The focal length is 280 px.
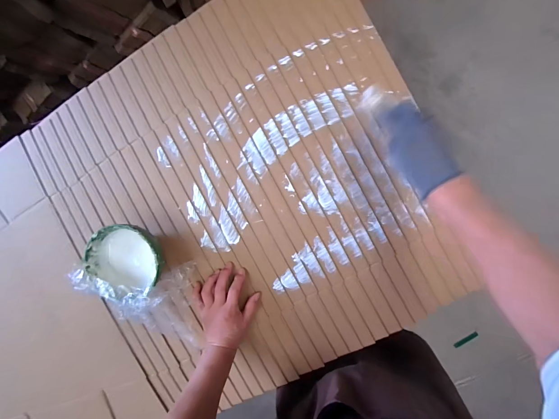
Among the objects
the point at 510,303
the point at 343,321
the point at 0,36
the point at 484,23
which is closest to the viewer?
the point at 510,303

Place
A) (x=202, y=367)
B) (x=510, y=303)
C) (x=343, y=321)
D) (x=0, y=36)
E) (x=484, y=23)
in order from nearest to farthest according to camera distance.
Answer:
(x=510, y=303) < (x=202, y=367) < (x=343, y=321) < (x=0, y=36) < (x=484, y=23)

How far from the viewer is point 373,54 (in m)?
0.476

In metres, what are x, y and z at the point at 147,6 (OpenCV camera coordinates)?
(-0.402, -0.617, 0.851)

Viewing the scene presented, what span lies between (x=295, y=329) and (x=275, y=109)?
0.411m

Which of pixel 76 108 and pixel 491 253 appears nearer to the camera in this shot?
pixel 491 253

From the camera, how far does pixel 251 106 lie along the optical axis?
498 mm

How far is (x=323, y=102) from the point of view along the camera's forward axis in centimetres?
48.7

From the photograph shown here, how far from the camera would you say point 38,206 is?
0.616 m

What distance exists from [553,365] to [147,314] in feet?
1.944

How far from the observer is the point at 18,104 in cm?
99.6

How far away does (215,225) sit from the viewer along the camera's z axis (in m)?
0.522

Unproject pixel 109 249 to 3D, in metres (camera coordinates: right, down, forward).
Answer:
(-0.303, 0.071, 0.499)

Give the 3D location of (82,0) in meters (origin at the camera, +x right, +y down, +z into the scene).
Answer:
(-0.529, -0.562, 0.752)

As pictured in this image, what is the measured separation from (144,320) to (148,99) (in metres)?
0.425

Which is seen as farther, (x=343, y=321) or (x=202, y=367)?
(x=343, y=321)

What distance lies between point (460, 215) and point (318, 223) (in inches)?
8.76

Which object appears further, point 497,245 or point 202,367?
point 202,367

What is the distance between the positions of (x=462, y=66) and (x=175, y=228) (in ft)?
4.115

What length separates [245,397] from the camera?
569mm

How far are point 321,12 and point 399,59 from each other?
0.718 metres

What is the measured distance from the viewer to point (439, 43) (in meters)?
1.080

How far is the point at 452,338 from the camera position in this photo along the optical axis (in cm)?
128.3
